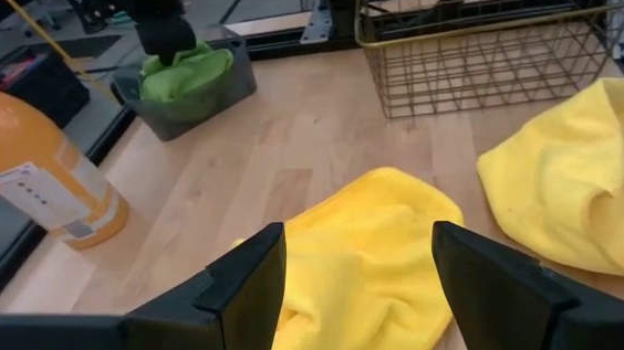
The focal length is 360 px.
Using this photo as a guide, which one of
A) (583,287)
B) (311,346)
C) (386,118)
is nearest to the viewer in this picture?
(583,287)

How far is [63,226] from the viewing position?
1.351 feet

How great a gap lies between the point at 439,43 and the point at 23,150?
56.3 cm

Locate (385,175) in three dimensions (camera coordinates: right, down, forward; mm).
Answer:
(77, 0, 374)

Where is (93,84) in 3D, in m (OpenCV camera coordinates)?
(-1.781, -0.740, 2.981)

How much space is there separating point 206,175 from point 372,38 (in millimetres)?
355

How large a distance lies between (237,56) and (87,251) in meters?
0.34

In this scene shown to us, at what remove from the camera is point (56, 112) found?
254.5 centimetres

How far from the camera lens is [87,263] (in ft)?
1.40

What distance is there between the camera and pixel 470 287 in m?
0.08

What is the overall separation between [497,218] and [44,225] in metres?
0.48

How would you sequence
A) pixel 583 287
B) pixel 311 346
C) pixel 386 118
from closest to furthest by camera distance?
pixel 583 287, pixel 311 346, pixel 386 118

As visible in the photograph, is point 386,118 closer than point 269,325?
No

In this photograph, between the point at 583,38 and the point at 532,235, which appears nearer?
the point at 532,235

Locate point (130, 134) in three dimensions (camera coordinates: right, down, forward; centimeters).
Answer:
(-30.4, -6.8, 61.0)

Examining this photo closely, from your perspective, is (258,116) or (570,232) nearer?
(570,232)

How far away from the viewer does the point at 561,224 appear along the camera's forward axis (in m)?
0.26

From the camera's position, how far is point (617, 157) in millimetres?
280

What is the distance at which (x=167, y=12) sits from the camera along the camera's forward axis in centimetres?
47.2

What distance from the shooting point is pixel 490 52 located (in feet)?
1.72

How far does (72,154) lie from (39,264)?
158 millimetres

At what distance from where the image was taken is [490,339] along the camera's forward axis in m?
0.07

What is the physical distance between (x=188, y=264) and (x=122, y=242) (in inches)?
4.25
